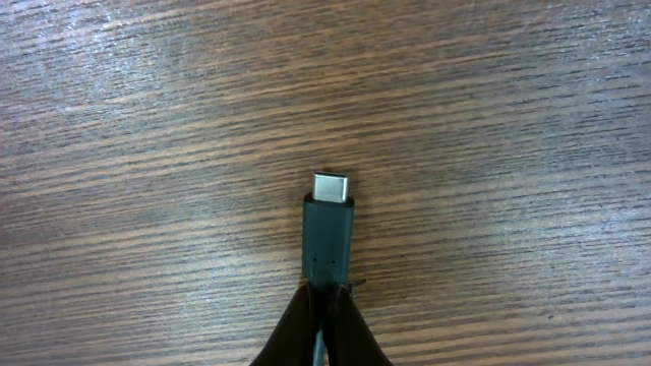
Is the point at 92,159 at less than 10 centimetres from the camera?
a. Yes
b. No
a
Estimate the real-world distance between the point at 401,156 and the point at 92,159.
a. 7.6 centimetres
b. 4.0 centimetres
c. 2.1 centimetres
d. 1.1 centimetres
a
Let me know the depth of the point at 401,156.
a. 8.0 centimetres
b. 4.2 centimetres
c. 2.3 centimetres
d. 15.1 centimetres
a
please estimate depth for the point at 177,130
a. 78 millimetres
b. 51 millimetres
a
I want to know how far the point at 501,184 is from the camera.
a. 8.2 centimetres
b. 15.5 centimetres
a
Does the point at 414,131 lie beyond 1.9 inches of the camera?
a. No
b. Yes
b
